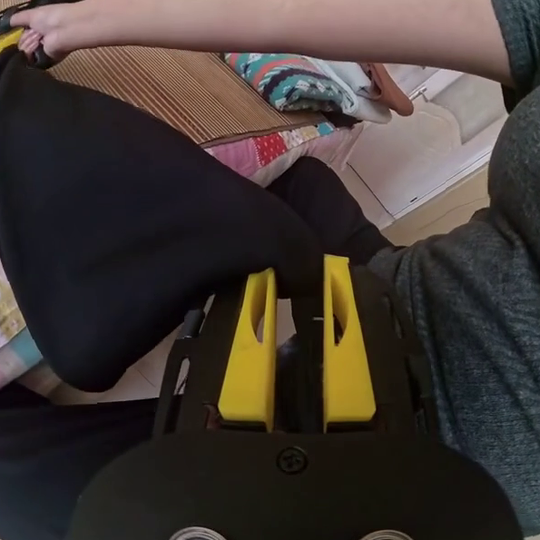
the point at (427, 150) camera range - 2.101 m
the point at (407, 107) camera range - 0.908 m
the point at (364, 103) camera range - 0.844 m
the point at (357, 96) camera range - 0.809 m
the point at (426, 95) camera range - 1.799 m
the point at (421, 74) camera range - 1.698 m
